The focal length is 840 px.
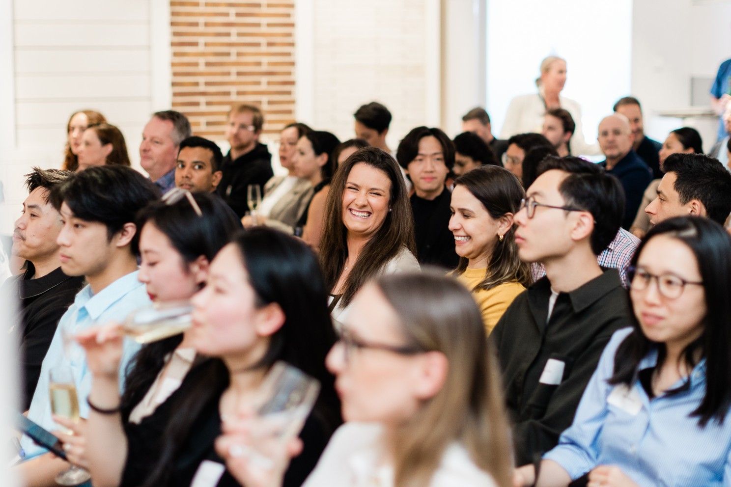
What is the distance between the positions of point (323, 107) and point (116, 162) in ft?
8.54

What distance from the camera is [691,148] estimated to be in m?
5.48

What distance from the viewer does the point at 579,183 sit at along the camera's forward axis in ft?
7.67

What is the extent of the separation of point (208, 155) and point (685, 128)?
10.2ft

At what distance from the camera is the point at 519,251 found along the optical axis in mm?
2406

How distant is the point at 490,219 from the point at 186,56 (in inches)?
193

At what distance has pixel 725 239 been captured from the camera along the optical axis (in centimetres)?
180

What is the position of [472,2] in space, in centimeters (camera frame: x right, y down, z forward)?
(99, -223, 774)

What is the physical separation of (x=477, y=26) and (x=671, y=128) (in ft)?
7.15

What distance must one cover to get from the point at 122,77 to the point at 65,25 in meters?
0.61

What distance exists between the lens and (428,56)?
7754 mm

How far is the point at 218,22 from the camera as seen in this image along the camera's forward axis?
7.17m

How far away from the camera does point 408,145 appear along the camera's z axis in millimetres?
4609

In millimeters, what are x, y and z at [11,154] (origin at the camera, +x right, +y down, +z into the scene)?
(-2843, -715, 6719)

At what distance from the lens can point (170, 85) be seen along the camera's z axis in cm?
719

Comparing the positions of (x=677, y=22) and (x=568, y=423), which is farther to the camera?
(x=677, y=22)

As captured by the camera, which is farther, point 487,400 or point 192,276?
point 192,276

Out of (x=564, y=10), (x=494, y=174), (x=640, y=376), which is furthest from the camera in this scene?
(x=564, y=10)

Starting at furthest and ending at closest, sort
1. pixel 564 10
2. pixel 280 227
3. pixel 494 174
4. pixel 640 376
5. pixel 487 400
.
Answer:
pixel 564 10, pixel 280 227, pixel 494 174, pixel 640 376, pixel 487 400

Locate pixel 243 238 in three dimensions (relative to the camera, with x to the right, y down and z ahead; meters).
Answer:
(-0.25, -0.01, 1.69)

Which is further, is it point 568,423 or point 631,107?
point 631,107

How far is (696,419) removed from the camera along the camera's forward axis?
176 cm

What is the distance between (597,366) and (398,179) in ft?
4.40
